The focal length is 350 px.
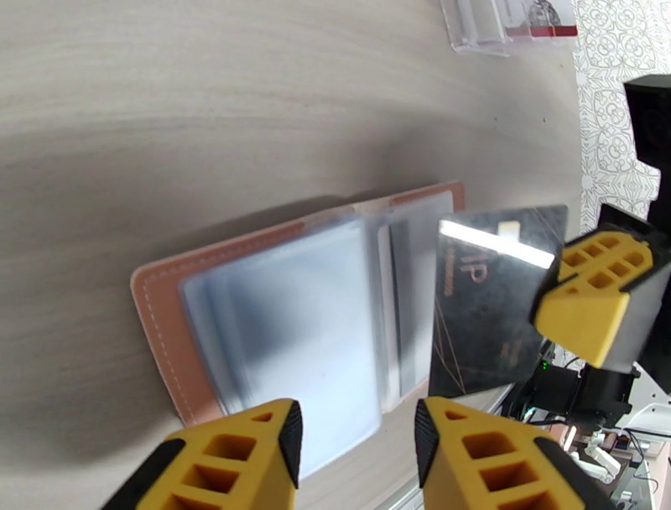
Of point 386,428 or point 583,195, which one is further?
point 583,195

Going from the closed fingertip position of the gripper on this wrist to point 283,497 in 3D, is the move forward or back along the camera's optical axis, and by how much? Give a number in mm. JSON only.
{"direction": "back", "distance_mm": 25}

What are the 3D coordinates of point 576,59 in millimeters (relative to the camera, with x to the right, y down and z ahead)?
(484, -396, 525)

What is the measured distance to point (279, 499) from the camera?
0.204 ft

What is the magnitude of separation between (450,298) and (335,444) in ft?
0.249

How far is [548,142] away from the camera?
336mm

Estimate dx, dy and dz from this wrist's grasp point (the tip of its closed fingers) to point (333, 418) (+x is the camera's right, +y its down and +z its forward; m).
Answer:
(-0.007, 0.018, 0.034)

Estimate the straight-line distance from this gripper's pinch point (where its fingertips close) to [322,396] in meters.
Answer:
0.031

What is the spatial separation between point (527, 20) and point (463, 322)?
0.613 feet

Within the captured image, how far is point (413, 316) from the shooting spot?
0.156 metres

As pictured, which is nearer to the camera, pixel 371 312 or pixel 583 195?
pixel 371 312

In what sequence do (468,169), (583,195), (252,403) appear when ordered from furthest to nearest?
1. (583,195)
2. (468,169)
3. (252,403)

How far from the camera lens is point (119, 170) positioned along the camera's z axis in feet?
0.248

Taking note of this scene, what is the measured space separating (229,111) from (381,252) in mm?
75

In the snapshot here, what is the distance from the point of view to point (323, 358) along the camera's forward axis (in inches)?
4.61

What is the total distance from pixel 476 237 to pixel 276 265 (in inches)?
2.63

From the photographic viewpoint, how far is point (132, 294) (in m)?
0.080

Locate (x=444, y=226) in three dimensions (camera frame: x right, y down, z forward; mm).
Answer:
(33, -7, 114)

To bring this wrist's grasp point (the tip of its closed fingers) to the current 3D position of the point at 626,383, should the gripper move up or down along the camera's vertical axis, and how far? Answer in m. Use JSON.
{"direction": "down", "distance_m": 0.115}

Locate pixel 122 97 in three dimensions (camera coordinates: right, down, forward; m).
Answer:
(-0.060, -0.040, 0.072)

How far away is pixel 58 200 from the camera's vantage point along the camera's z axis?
0.210 feet

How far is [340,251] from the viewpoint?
0.384 ft

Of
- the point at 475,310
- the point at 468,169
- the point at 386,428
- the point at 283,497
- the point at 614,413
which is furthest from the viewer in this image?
the point at 614,413

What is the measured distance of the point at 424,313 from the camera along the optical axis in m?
0.161

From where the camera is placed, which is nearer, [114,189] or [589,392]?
[114,189]

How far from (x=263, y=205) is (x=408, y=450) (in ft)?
0.606

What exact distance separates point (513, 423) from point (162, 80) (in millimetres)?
126
